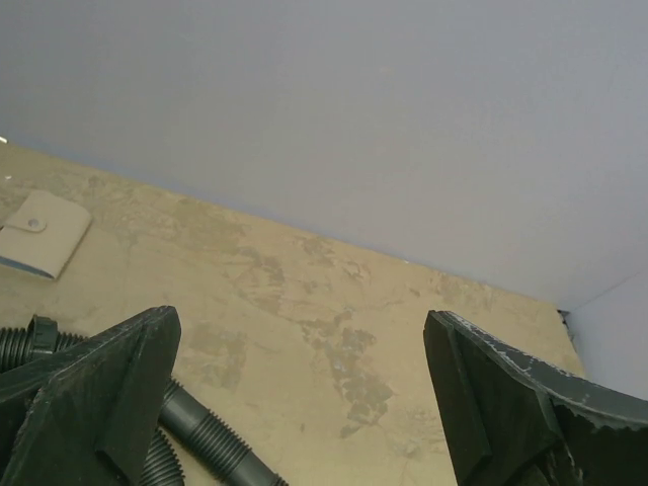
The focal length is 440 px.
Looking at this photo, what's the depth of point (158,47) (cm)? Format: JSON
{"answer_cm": 51.7}
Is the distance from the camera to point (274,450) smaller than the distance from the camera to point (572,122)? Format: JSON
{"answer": true}
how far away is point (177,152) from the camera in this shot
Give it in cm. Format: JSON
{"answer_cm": 63.1}
